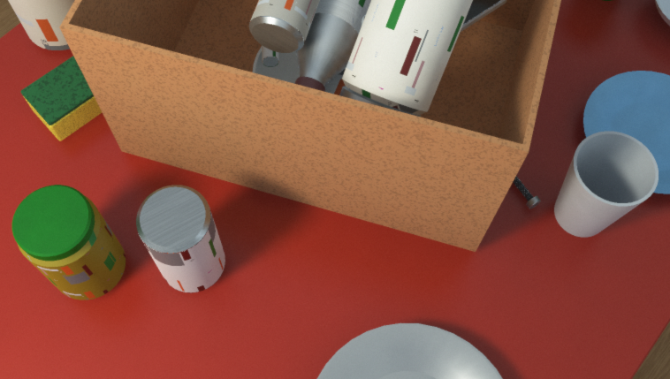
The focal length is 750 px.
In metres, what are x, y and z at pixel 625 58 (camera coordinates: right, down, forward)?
(0.346, -0.156, 0.891)

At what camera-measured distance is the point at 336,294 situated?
759mm

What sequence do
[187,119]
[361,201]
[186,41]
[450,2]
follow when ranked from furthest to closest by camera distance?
[186,41], [361,201], [187,119], [450,2]

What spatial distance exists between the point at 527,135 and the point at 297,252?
0.289 metres

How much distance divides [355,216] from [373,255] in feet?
0.153

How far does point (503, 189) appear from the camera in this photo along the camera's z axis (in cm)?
64.7

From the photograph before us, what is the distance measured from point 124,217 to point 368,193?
264mm

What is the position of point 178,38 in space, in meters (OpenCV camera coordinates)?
(-0.186, -0.179, 0.880)

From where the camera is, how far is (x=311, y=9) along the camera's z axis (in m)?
0.683

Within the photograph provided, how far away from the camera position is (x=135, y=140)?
0.786m

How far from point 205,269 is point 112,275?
9.8 cm

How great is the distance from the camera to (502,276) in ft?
2.528

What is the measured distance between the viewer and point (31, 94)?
31.73 inches

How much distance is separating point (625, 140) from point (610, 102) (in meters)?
0.141

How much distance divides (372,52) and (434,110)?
0.241 metres

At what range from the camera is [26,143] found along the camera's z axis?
826mm

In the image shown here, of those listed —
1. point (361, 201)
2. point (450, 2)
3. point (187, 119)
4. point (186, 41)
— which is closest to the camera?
point (450, 2)

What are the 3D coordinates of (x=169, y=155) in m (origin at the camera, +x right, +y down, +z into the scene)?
(-0.177, -0.036, 0.797)

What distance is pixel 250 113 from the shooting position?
66.0 centimetres

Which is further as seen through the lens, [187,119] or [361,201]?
[361,201]

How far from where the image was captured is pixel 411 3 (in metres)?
0.609

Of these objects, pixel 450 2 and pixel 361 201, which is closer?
pixel 450 2
